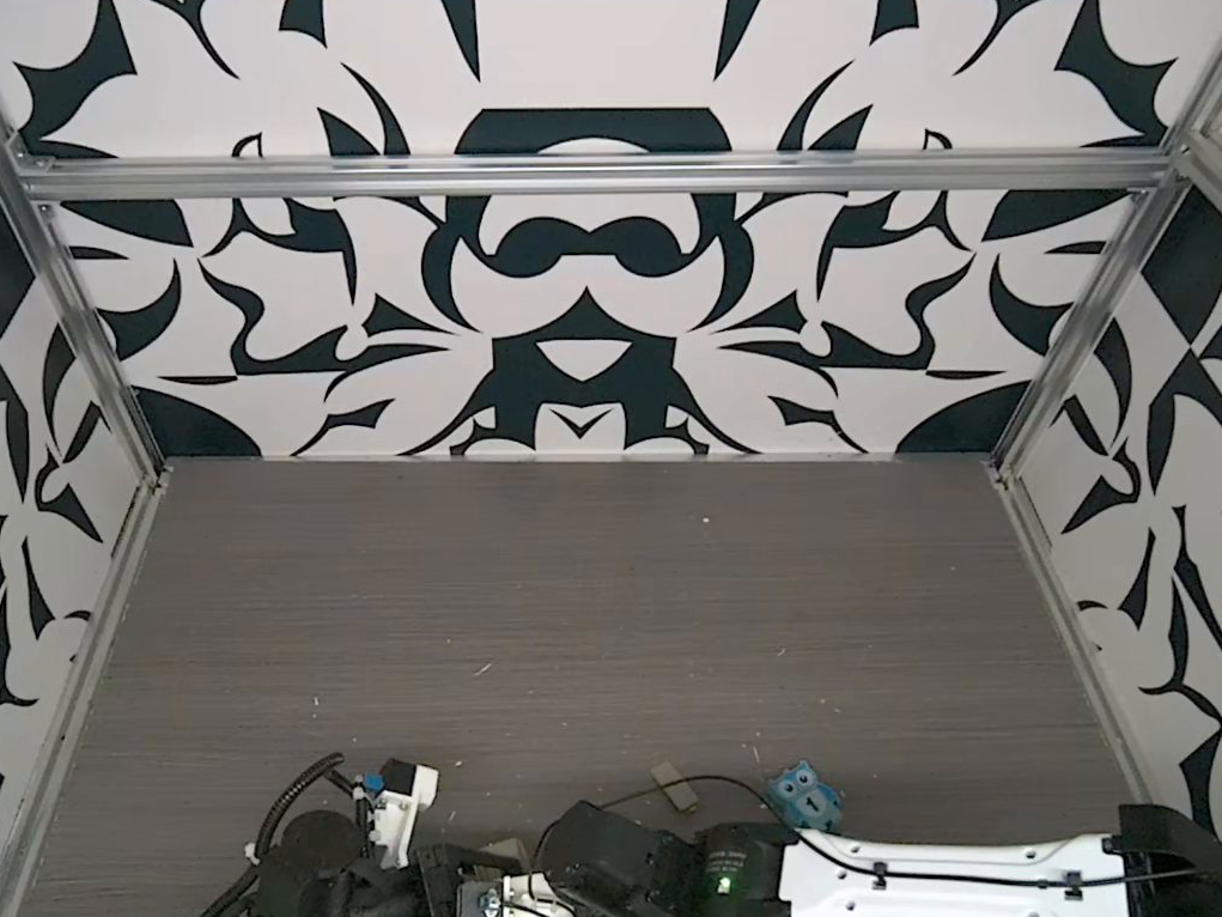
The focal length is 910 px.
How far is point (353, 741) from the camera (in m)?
0.966
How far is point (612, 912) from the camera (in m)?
0.606
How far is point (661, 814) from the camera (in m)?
0.929
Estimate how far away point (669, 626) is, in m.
1.055
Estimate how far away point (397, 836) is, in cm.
74.8
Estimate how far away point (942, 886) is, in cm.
49.1
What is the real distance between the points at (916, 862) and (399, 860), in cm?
40.0
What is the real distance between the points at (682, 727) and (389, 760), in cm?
34.7
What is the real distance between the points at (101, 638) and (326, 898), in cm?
61.7
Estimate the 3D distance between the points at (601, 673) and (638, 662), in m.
0.046
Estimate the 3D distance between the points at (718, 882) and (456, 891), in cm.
26.0
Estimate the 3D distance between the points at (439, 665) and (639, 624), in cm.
23.7
